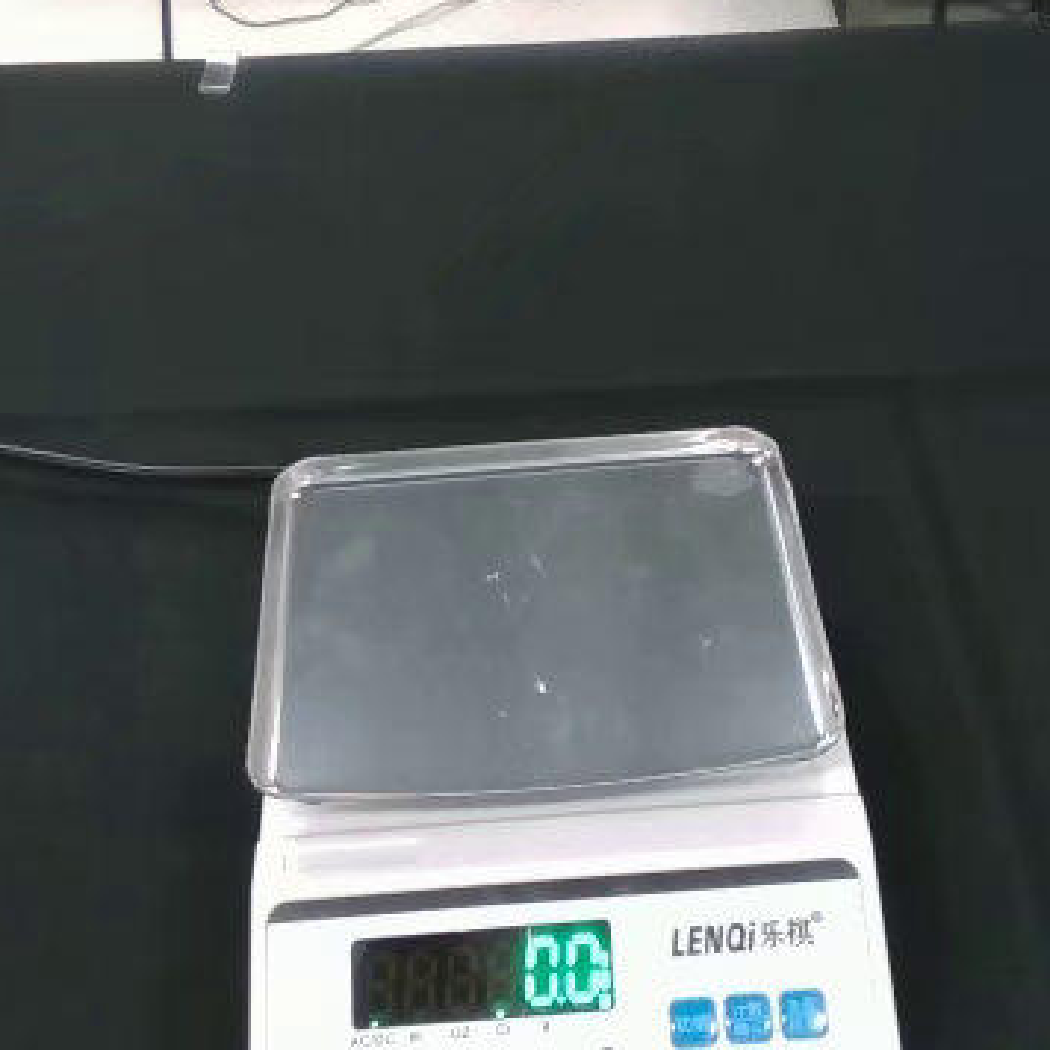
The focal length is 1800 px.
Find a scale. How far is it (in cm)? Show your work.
Location: (567, 889)
Opposite edges: (263, 816), (851, 769)
Span in the image = √((851 - 263)² + (816 - 769)²) = 590 px
Actual span ≈ 18.0 cm
Distance from the camera = focal length · actual span / span in the image = 1800 · 18.0 / 590 = 54.9 cm
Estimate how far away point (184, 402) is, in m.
0.80
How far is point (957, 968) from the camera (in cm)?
57.5
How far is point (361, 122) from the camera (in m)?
0.98
